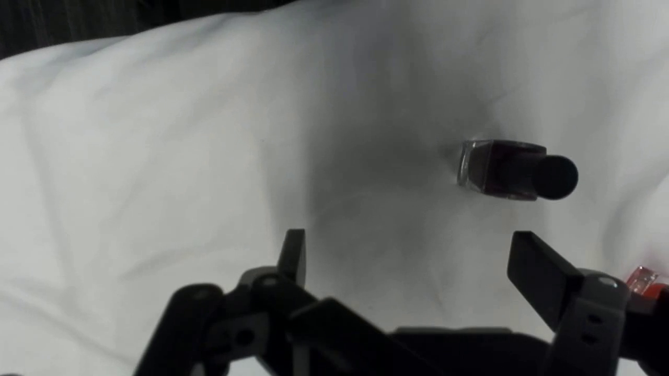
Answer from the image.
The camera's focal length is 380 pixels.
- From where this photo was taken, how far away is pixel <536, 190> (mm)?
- I'd estimate 147 millimeters.
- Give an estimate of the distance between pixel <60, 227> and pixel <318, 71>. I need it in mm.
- They're about 186 millimeters apart.
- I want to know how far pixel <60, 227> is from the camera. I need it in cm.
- 23.8 centimeters.
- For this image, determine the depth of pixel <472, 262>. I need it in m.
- About 0.230 meters from the camera.
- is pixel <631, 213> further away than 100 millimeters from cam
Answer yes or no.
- Yes
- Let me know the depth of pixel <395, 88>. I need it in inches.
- Somewhere near 8.7 inches.
